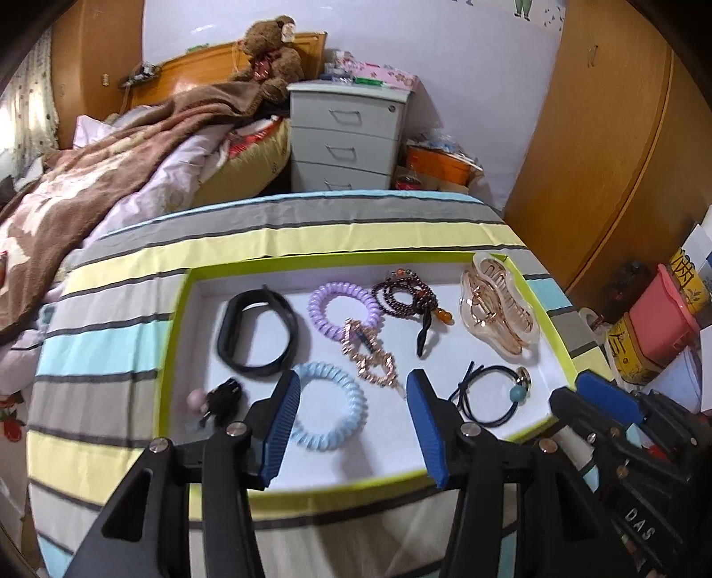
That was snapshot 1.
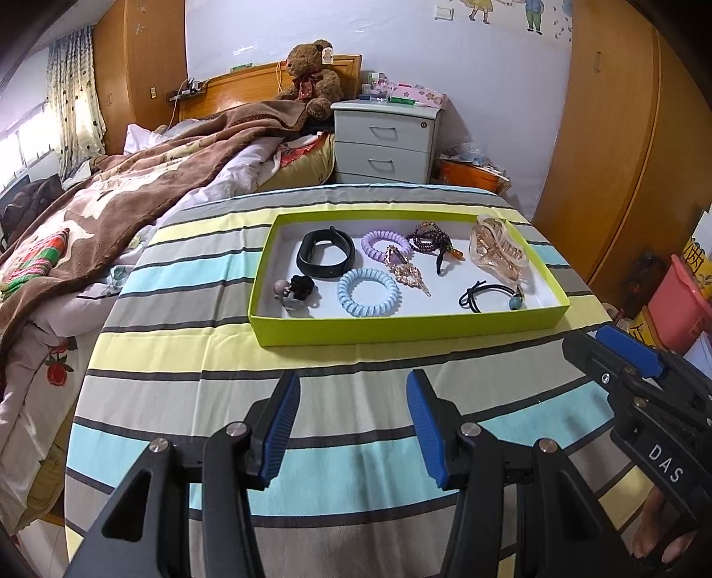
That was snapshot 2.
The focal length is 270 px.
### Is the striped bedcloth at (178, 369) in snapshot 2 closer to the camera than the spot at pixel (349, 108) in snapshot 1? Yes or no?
Yes

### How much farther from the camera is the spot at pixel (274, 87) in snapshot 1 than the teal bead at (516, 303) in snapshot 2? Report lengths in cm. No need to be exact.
48 cm

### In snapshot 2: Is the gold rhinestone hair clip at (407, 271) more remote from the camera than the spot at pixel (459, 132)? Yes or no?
No

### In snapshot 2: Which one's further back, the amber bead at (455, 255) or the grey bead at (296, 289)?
The amber bead

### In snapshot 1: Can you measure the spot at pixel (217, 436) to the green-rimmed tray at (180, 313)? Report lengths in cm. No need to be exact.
Around 12 cm

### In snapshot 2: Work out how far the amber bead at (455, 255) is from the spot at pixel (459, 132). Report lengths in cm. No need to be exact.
Around 124 cm

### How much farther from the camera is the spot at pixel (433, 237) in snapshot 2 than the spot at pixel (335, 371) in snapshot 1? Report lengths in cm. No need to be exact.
10 cm

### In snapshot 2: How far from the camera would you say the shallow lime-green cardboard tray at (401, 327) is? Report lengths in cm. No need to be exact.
Around 19 cm

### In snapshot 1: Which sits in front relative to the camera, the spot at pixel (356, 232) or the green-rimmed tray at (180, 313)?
The green-rimmed tray at (180, 313)

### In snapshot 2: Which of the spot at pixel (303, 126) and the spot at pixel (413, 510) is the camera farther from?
The spot at pixel (303, 126)

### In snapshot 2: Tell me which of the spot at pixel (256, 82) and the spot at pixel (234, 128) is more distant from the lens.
The spot at pixel (256, 82)

